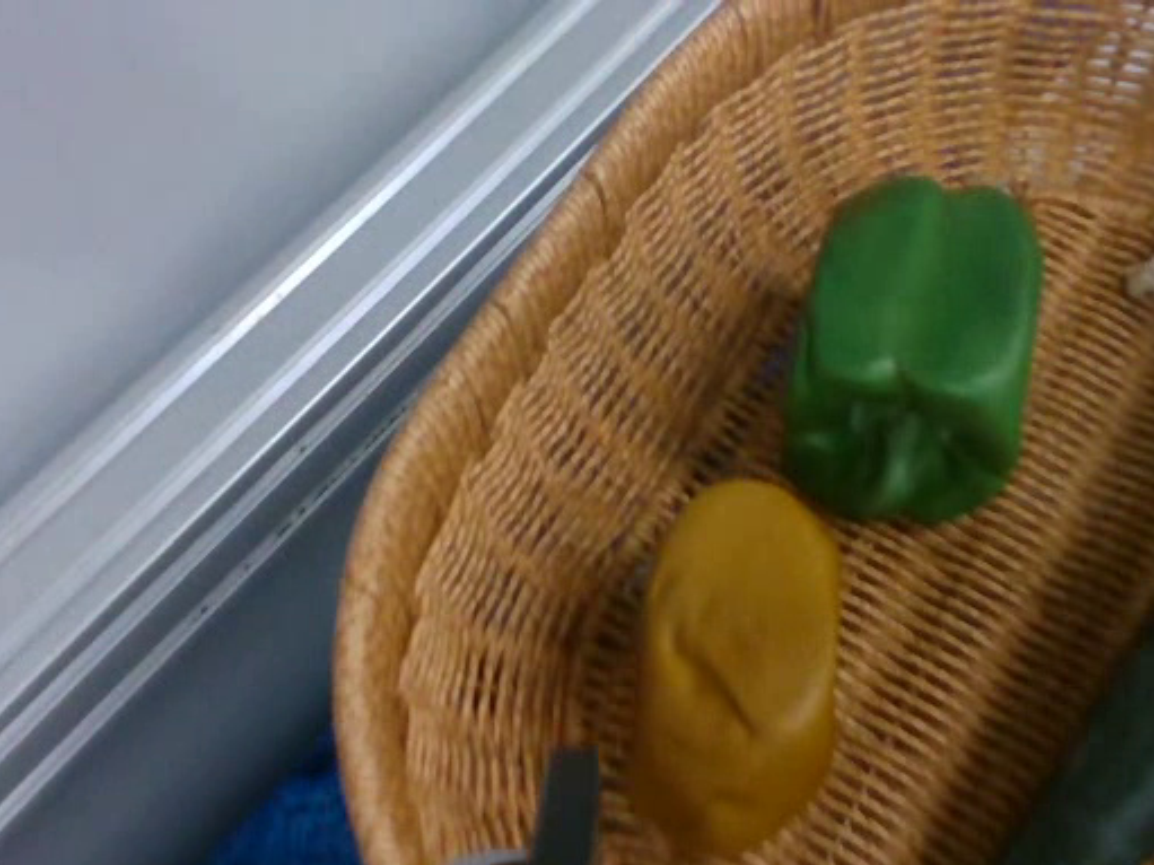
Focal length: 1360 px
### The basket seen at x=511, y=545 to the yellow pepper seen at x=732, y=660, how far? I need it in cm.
8.3 cm

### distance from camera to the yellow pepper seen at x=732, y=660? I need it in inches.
12.4 in

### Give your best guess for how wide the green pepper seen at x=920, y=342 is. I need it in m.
0.058 m

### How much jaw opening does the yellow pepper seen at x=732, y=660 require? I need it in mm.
46 mm

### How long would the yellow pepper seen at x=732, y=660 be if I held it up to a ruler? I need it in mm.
91 mm

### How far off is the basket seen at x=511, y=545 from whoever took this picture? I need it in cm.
36.9 cm

